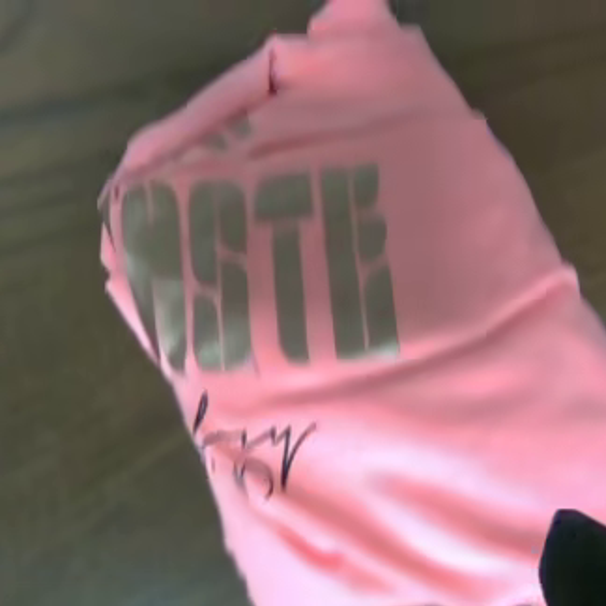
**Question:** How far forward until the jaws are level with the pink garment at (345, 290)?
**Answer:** 10.5 centimeters in the pointing direction.

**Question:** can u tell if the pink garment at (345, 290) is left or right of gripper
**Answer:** Right, no doubt.

